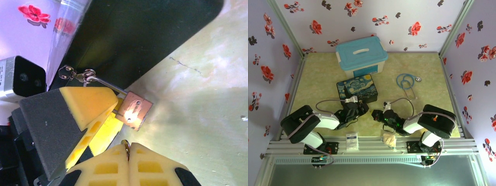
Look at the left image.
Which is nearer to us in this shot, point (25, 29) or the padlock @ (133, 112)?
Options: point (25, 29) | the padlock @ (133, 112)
the padlock @ (133, 112)
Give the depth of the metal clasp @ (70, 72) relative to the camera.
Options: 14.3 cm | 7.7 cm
14.3 cm
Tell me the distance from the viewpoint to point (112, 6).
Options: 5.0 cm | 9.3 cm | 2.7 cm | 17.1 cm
9.3 cm
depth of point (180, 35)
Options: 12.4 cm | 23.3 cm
12.4 cm
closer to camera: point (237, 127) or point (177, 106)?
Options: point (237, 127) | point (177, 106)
point (237, 127)
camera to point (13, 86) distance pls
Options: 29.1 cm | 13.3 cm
13.3 cm
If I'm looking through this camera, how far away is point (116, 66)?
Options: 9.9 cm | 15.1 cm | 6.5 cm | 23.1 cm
15.1 cm
